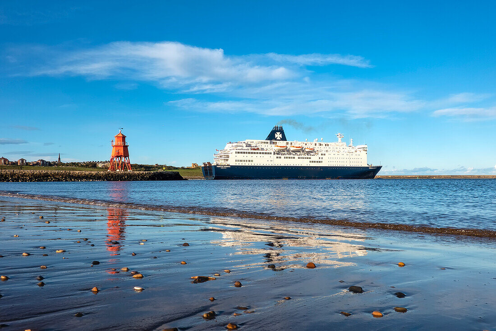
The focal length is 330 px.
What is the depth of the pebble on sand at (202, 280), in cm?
437.9
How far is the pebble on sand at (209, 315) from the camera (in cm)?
313.5
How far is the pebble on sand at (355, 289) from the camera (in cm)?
405.5
